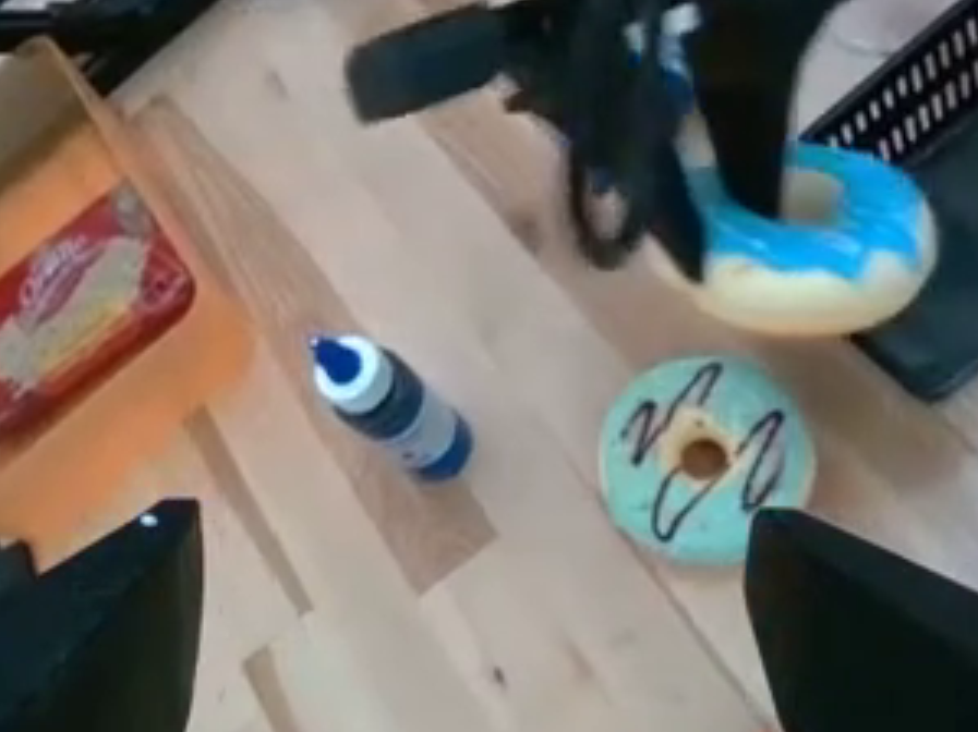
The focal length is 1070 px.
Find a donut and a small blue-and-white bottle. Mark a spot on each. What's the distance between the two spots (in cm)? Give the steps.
Donut: pixel (701, 442), depth: about 41.7 cm
Small blue-and-white bottle: pixel (367, 383), depth: about 40.5 cm
Gap in the image plane: about 13.3 cm
Depth gap = 41.7 - 40.5 = 1.2 cm
Distance = sqrt(gap in the image plane^2 + depth gap^2) = sqrt(13.3^2 + 1.2^2) = 13.4 cm
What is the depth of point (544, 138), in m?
0.529
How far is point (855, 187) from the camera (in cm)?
32.2
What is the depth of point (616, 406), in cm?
42.9
